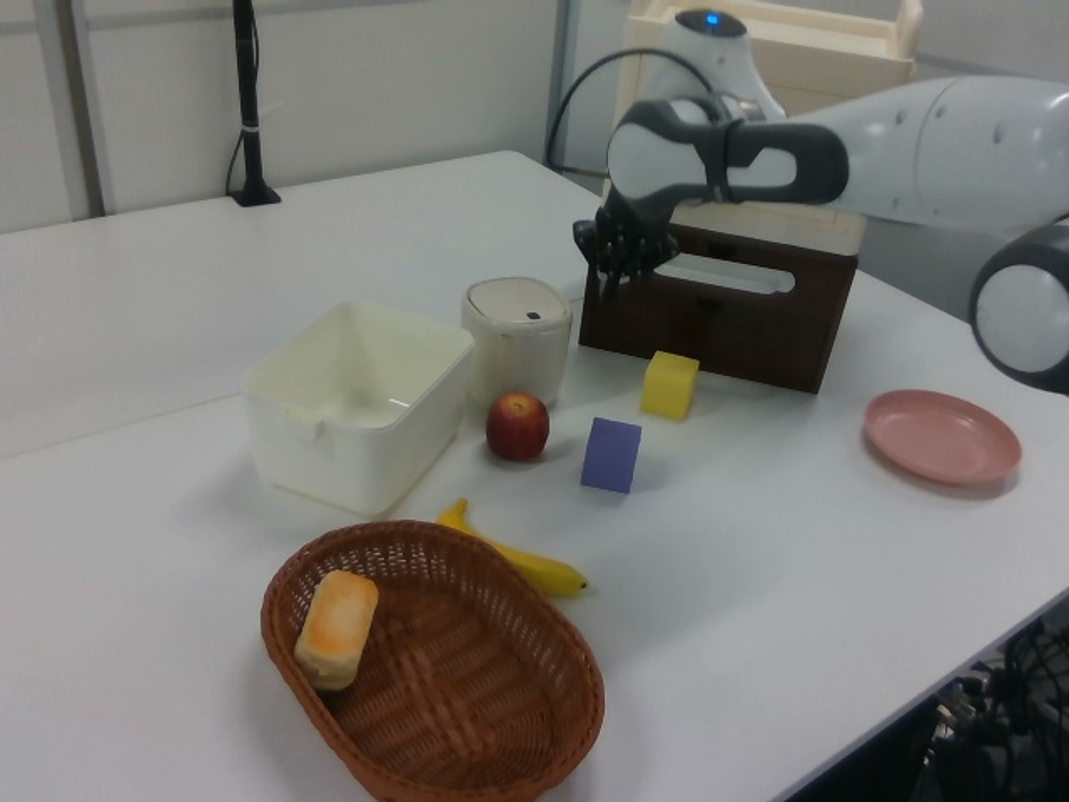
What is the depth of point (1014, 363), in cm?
63.7
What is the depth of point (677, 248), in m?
1.159
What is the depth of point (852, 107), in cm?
76.7
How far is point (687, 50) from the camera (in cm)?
94.2
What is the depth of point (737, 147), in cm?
81.7
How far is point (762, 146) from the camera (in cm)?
79.9
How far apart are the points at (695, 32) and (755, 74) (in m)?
0.068
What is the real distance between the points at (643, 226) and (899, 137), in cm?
38.9
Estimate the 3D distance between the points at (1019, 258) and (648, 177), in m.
0.350
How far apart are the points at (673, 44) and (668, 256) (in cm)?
27.5
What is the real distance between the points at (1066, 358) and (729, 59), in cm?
45.5
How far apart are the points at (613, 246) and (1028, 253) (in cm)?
57.0
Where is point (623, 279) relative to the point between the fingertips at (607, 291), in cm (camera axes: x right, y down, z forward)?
1.8, -1.1, -2.4
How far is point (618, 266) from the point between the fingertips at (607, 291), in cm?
4.0
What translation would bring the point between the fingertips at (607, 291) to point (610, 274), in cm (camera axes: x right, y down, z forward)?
0.1, -1.5, -3.8
